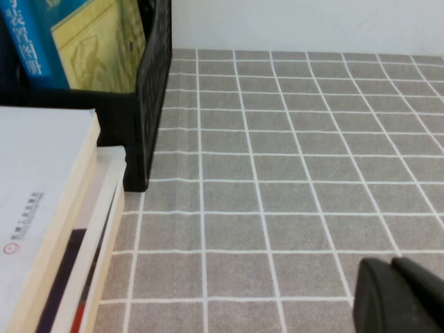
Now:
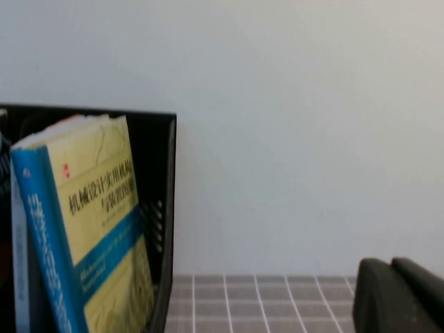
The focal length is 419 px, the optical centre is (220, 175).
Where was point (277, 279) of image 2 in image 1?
[297, 57]
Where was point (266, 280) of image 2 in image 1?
[283, 57]
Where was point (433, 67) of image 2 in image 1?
out of view
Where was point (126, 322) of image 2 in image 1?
[116, 78]
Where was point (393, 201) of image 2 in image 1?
out of view
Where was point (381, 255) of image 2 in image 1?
[424, 27]
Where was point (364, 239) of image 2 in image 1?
[408, 5]
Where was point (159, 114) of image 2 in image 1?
out of view
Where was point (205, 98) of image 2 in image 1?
out of view
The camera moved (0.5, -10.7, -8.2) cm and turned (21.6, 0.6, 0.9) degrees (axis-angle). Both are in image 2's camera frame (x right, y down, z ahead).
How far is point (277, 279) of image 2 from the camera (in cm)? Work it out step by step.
Match in image 1: (297, 57)
Lens distortion: small
Without the rotation = (297, 57) rotated by (-21.6, -0.6, -0.9) degrees = (289, 217)
Disparity in y = 217 - 279 = -62 px
Pixels from centre = 217 - 175 = 42 px
Depth = (focal length * move down - pixels from centre * move ahead) / disparity = (419 * (-10.7) - 42 * (-8.2)) / (-62) = (-4483.3 - (-344.4)) / (-62) = -4138.9 / (-62) = 66.8 cm
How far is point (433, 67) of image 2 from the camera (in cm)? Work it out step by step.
Match in image 1: out of view, so can't triangulate
Estimated depth ≈ 57.8 cm
